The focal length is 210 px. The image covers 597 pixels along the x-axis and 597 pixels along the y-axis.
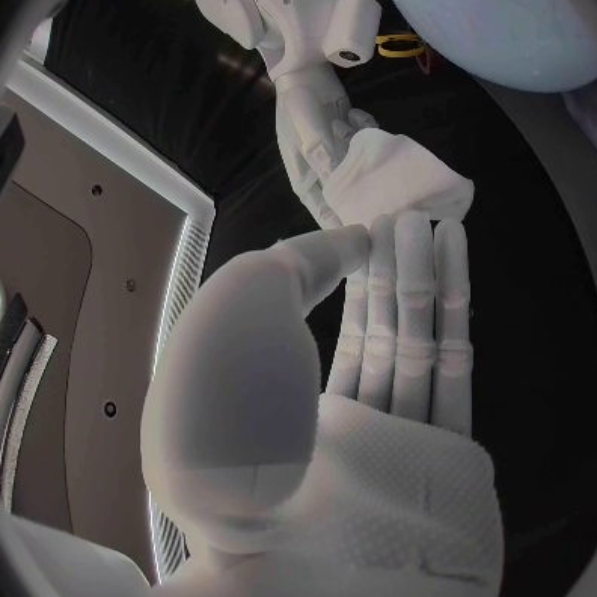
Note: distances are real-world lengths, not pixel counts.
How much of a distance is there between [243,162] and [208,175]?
31.2 cm

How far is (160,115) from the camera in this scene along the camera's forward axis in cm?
94.5

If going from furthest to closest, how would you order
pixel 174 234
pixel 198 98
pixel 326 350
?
pixel 174 234
pixel 198 98
pixel 326 350

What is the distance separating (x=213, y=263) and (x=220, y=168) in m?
0.564

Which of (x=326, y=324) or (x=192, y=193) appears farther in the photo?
(x=192, y=193)

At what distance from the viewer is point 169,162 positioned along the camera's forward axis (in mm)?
1253

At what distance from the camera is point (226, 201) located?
58.26 inches

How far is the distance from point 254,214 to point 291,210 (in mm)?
314

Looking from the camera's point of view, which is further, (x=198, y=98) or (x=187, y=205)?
(x=187, y=205)

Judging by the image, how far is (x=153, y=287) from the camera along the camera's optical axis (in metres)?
1.156

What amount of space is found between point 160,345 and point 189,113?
1.147 m

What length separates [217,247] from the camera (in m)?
1.374

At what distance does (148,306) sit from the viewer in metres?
1.122

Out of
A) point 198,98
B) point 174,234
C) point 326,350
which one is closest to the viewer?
point 326,350

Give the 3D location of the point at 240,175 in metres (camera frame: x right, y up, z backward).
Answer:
(-0.429, 0.709, -1.371)

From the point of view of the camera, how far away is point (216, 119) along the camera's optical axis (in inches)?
40.63

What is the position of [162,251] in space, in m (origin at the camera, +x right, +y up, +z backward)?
(-0.929, 0.256, -1.223)

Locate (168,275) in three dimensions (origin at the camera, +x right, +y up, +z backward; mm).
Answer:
(-886, 127, -1247)

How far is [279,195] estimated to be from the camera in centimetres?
104.8

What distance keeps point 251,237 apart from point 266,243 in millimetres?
162

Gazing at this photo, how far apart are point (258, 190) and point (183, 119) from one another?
0.634 metres

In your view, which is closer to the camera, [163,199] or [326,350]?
[326,350]

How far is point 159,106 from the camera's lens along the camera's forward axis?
89.2cm
